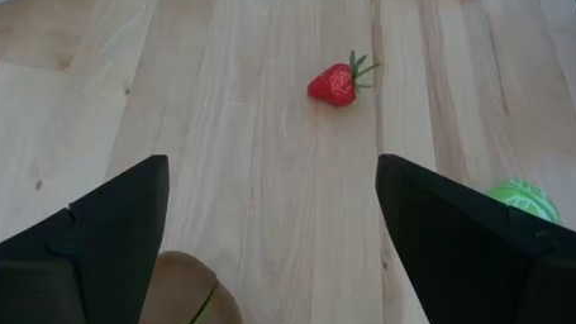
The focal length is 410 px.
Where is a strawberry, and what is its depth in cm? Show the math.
Pixel: (333, 87)
Endpoints: (331, 66), (356, 95)
Size in pixels = √((356 - 331)² + (95 - 66)²) = 38 px
True size ≈ 2.8 cm
Distance from the camera = focal length · true size / size in pixels = 410 · 2.8 / 38 = 30.2 cm
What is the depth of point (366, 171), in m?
0.30
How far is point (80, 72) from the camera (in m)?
0.30
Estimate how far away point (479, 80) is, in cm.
35.5
